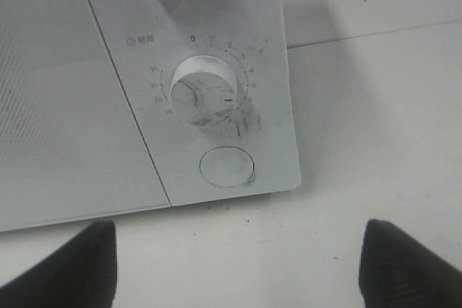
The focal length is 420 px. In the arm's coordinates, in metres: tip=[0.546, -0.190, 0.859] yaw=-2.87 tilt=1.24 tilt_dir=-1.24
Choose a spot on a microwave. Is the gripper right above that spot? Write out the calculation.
Microwave: at (129, 71)
Where the gripper would land: below the picture
Error right in the picture ≈ -0.061 m
Error up in the picture ≈ 0.132 m
Picture right, in the arm's axes = (cos(yaw), sin(yaw)) = (cos(-2.87), sin(-2.87)) = (-0.963, -0.268)
Picture up, in the arm's axes = (-sin(yaw), cos(yaw)) = (0.268, -0.963)
Move = error right · picture right + error up · picture up = -0.061 · (-0.963, -0.268) + 0.132 · (0.268, -0.963) = (0.094, -0.111) m
Goal = tip + move = (0.546, -0.190) + (0.094, -0.111) = (0.640, -0.301) m
Distance to move = √(0.094² + (-0.111)²) = 0.145 m
Lined up (within 0.02 m)? 0.145 ≥ 0.02, so no
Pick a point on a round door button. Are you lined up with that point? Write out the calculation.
Round door button: at (227, 167)
Where the gripper would land: below the picture
Error right in the picture ≈ -0.020 m
Error up in the picture ≈ 0.127 m
Picture right, in the arm's axes = (cos(yaw), sin(yaw)) = (cos(-2.87), sin(-2.87)) = (-0.963, -0.268)
Picture up, in the arm's axes = (-sin(yaw), cos(yaw)) = (0.268, -0.963)
Move = error right · picture right + error up · picture up = -0.020 · (-0.963, -0.268) + 0.127 · (0.268, -0.963) = (0.053, -0.117) m
Goal = tip + move = (0.546, -0.190) + (0.053, -0.117) = (0.599, -0.307) m
Distance to move = √(0.053² + (-0.117)²) = 0.128 m
Lined up (within 0.02 m)? 0.128 ≥ 0.02, so no
